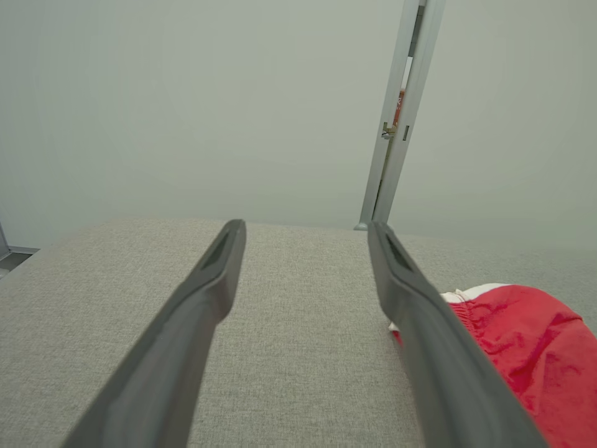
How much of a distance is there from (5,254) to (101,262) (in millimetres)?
754

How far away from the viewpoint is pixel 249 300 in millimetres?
309

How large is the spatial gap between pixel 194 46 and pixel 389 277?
2.291ft

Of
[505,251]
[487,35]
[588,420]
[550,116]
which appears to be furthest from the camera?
[550,116]

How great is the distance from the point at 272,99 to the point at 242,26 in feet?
0.502

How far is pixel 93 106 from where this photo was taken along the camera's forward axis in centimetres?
66.2

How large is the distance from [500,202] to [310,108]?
1.803 ft

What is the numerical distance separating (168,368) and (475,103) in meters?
0.804

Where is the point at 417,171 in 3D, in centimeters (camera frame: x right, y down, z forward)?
(29.3, -13.0, 74.4)

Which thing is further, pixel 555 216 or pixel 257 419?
pixel 555 216

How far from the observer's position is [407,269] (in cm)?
8.7

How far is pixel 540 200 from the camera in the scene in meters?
0.780

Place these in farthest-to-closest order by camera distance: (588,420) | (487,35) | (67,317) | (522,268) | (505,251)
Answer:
(487,35) → (505,251) → (522,268) → (67,317) → (588,420)

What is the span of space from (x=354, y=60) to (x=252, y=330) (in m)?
0.590

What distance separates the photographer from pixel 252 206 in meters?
0.777

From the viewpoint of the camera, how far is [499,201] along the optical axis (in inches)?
30.73

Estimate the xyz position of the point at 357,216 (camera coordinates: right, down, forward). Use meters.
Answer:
(0.154, -0.020, 0.798)

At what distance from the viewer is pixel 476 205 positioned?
785 mm

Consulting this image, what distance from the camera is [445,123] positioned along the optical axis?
692 millimetres

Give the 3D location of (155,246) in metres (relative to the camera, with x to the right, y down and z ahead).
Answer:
(-0.184, 0.029, 0.387)

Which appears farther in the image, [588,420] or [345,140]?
[345,140]

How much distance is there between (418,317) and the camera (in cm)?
7.3

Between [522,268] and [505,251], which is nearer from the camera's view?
[522,268]
